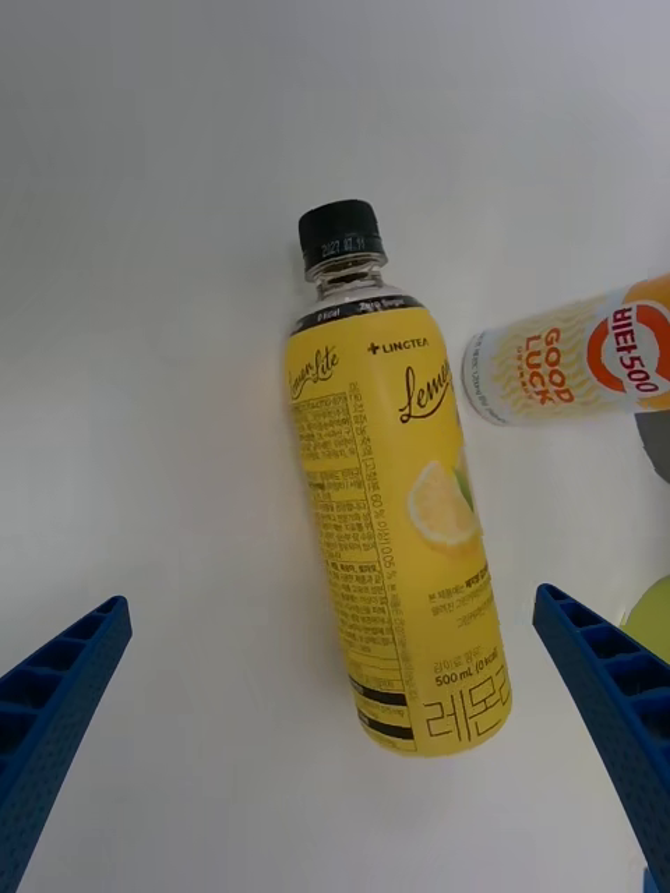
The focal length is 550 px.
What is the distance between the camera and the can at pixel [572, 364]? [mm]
Roughly 222 mm
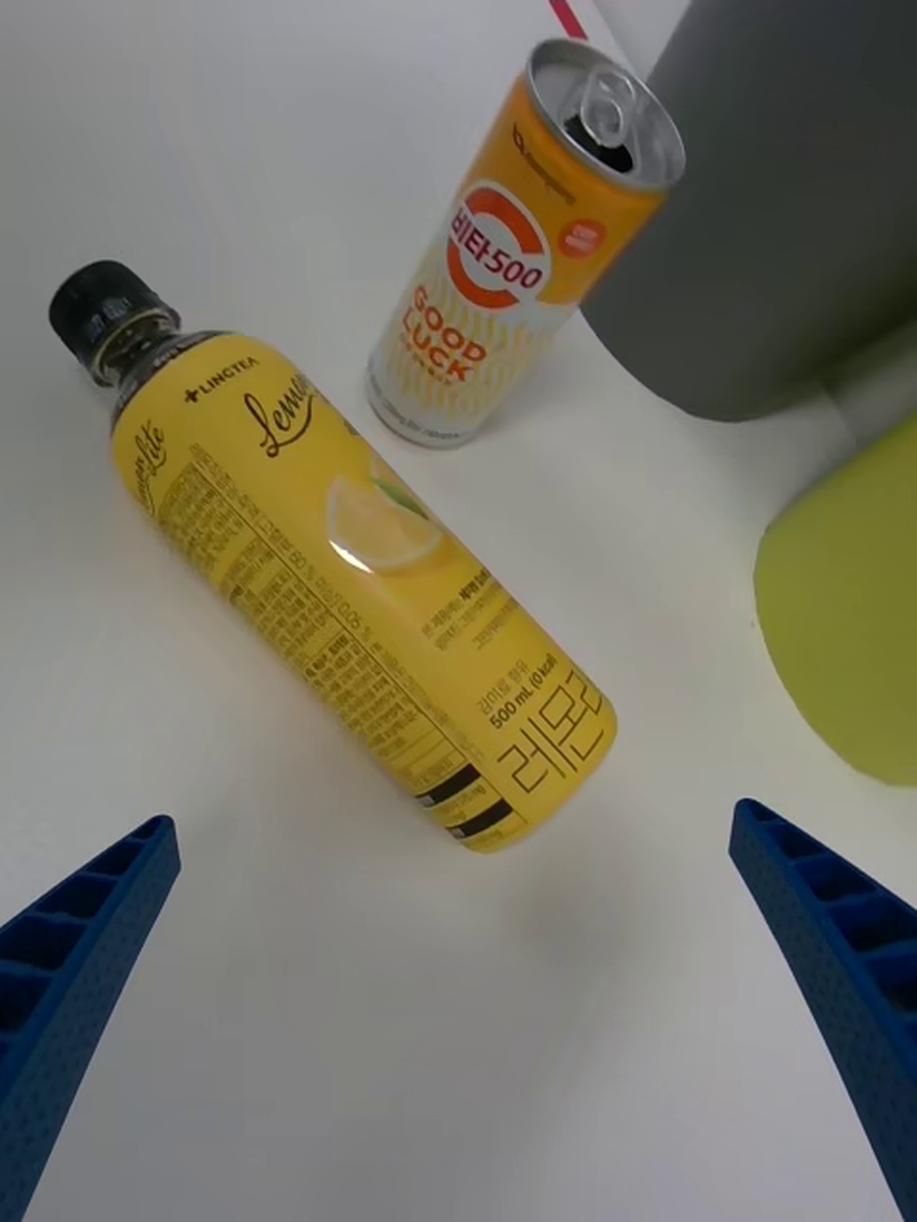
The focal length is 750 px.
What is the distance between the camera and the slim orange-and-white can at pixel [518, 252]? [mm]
Roughly 217 mm
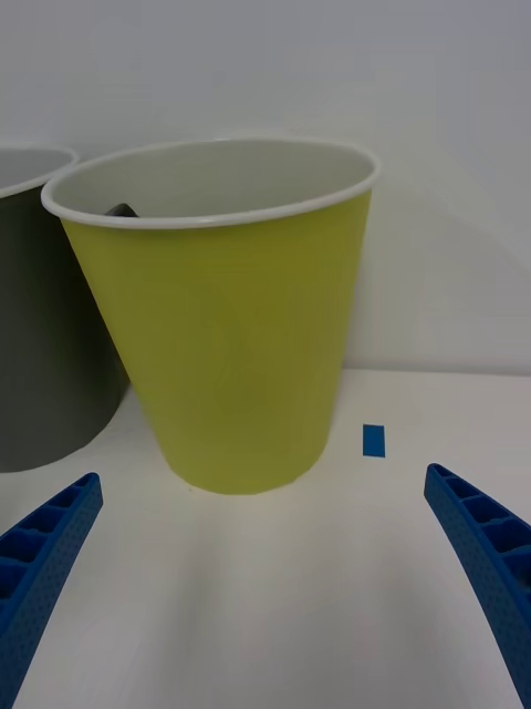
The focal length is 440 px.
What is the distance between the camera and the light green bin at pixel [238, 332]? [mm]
Roughly 241 mm
